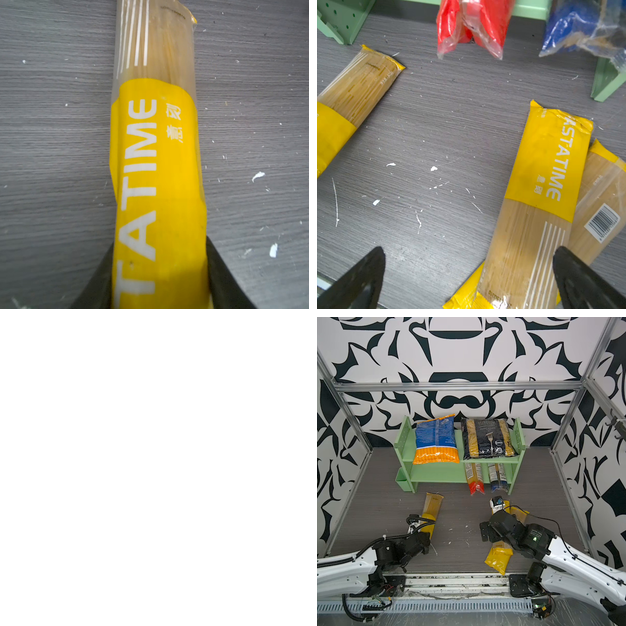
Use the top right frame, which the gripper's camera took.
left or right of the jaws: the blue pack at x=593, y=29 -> Right
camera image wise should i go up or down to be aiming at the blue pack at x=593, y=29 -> Up
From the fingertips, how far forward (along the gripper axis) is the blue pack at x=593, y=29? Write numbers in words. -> Ten centimetres
